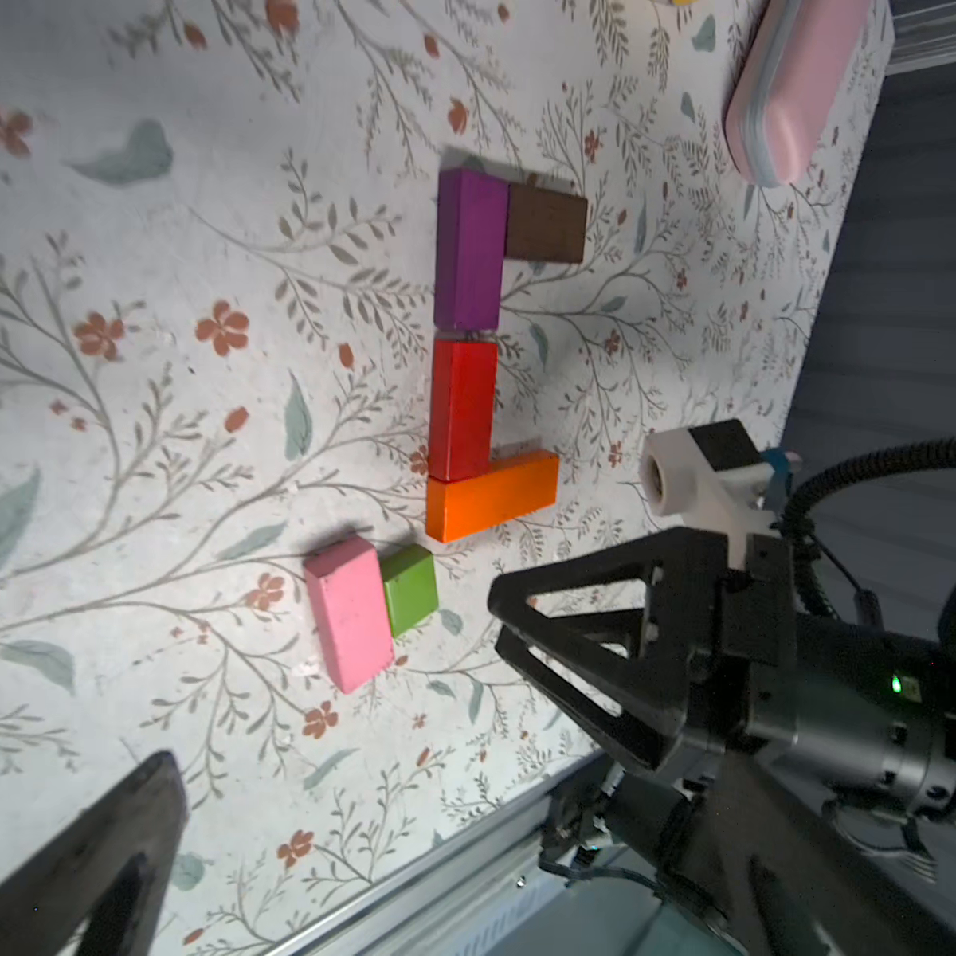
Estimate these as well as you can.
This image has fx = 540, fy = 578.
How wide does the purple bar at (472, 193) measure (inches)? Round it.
1 in
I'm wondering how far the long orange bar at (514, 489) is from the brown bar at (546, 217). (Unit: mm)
123 mm
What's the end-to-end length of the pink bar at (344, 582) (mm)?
60 mm
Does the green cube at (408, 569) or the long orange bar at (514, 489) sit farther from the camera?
the long orange bar
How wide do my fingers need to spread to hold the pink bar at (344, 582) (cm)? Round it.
3 cm
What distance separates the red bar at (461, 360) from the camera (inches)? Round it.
9 in
